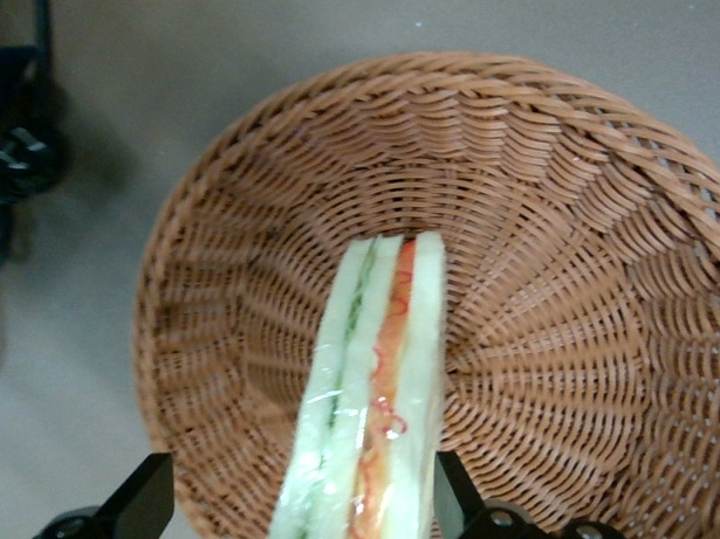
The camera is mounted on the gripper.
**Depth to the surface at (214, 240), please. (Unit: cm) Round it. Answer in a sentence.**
From where the picture was taken, the surface at (214, 240) is about 23 cm away.

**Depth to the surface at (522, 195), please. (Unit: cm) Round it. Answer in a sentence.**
From where the picture was taken, the surface at (522, 195) is about 21 cm away.

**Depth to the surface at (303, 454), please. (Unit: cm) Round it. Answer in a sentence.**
From where the picture was taken, the surface at (303, 454) is about 16 cm away.

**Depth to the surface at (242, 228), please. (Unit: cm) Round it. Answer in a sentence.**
From where the picture was taken, the surface at (242, 228) is about 24 cm away.

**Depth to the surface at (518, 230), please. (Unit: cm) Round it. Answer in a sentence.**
From where the picture was taken, the surface at (518, 230) is about 21 cm away.

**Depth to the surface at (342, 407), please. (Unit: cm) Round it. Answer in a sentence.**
From where the picture was taken, the surface at (342, 407) is about 16 cm away.

